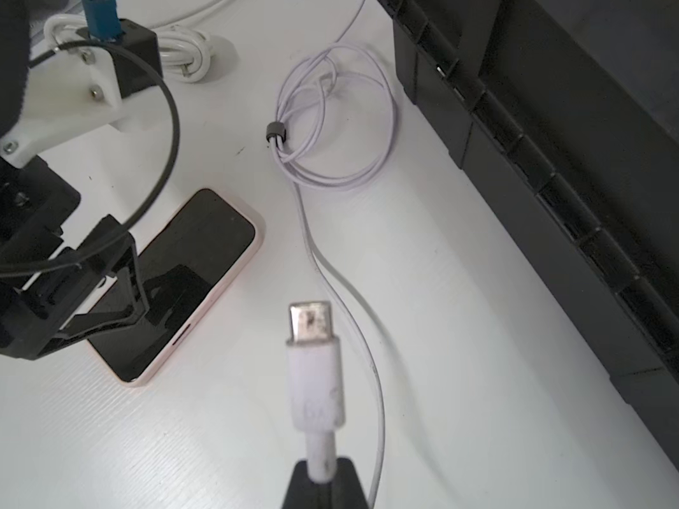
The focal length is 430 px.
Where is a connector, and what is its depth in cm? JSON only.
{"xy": [314, 350], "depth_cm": 7.8}
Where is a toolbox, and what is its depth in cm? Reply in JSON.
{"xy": [666, 45], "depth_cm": 16.2}
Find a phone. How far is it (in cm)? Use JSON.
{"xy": [199, 252], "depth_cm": 35.7}
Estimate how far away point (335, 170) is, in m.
0.374
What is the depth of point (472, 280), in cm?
32.4
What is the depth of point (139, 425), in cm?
32.0
